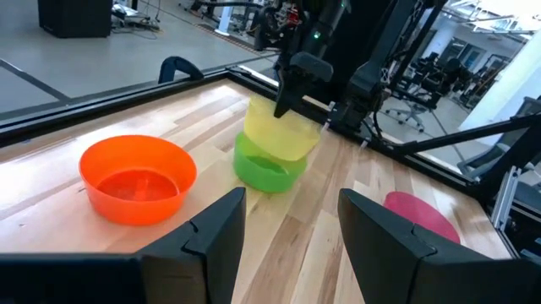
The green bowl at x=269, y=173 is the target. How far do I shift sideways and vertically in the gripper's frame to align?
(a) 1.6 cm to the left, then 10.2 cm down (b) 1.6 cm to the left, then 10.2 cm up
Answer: a
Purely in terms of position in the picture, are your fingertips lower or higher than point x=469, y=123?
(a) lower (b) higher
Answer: a
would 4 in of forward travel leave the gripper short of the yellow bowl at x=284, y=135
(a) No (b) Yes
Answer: b
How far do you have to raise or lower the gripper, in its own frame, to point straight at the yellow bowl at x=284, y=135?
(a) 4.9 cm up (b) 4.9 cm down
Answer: b
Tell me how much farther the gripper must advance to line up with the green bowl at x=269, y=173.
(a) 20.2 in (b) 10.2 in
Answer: b
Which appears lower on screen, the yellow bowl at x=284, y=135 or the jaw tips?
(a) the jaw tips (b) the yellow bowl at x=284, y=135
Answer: a
